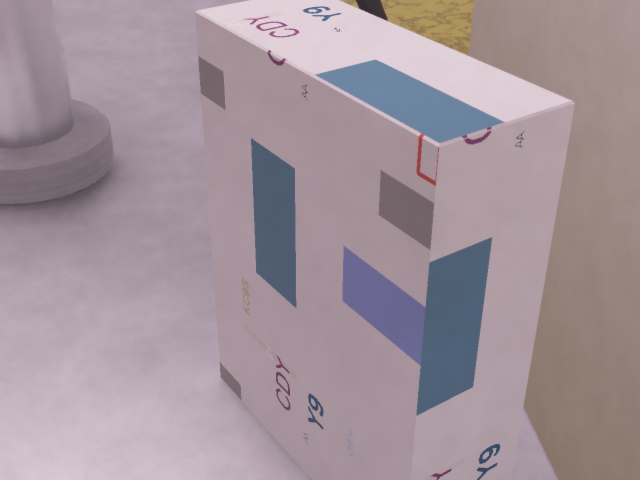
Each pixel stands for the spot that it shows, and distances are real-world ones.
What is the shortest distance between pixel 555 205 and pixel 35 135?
1.442ft

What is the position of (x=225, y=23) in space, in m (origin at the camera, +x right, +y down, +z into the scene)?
(-0.038, -0.088, 0.361)

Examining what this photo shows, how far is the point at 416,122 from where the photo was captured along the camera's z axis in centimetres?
28.0

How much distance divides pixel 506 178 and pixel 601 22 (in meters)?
0.80

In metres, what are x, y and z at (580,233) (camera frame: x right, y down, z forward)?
(0.325, -0.008, 1.107)

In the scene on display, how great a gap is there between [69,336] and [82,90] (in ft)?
1.23

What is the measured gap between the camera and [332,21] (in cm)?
36.4

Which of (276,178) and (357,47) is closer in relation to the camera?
(357,47)

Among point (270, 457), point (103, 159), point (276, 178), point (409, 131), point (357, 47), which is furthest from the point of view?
point (103, 159)

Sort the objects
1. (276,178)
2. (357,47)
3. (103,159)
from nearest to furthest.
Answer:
(357,47) → (276,178) → (103,159)

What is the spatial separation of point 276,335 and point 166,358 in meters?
0.12

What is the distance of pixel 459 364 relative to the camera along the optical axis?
32.6 cm

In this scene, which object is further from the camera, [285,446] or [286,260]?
[285,446]

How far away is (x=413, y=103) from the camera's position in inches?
11.53

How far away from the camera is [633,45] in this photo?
36.96 inches

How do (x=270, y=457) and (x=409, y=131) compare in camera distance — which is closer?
(x=409, y=131)

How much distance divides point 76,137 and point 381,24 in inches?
14.22

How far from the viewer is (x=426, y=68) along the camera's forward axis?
1.048 feet

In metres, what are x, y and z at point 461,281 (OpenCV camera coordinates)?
(0.048, 0.014, 0.304)

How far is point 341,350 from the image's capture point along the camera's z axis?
0.36 meters

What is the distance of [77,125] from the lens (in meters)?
0.68

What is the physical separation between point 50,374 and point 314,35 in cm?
25.2

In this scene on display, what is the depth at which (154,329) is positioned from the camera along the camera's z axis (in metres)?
0.52
